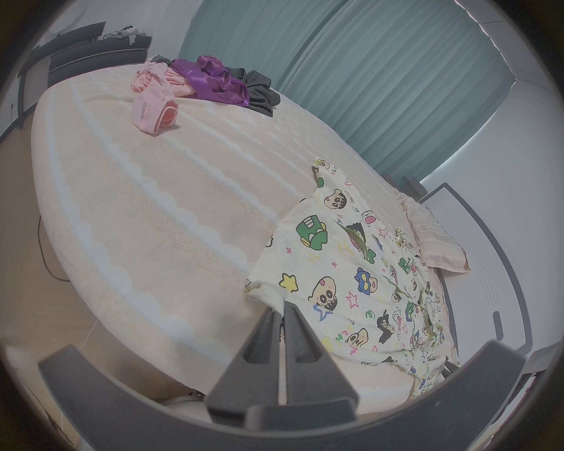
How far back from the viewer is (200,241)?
12.5cm

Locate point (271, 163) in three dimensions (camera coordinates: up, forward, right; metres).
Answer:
(0.112, 0.261, -0.017)

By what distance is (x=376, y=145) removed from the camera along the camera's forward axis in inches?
49.38

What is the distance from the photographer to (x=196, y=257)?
0.381ft

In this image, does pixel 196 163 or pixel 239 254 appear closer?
pixel 239 254

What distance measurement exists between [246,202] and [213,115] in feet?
0.773

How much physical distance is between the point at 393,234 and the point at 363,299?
36.9cm

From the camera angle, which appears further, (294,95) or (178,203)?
(294,95)

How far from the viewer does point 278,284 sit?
0.132m

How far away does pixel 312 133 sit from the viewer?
0.592 metres

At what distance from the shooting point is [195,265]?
11.2 cm

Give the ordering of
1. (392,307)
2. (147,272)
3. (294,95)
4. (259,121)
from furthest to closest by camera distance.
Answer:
(294,95) > (259,121) > (392,307) > (147,272)

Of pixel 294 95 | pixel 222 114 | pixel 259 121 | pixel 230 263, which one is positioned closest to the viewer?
pixel 230 263

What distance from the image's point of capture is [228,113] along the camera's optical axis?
0.287 metres

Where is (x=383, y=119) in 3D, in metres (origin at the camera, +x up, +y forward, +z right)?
(1.002, 1.075, 0.956)

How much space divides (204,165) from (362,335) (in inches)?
11.22

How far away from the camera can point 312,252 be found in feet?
0.612

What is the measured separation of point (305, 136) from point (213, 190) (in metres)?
0.455

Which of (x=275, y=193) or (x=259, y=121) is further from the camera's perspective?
(x=259, y=121)

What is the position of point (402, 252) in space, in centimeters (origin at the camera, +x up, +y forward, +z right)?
(-7.9, 36.6, 35.2)

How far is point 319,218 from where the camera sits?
0.207 metres

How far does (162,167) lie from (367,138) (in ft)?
5.503

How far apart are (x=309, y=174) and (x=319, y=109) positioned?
137.6 cm
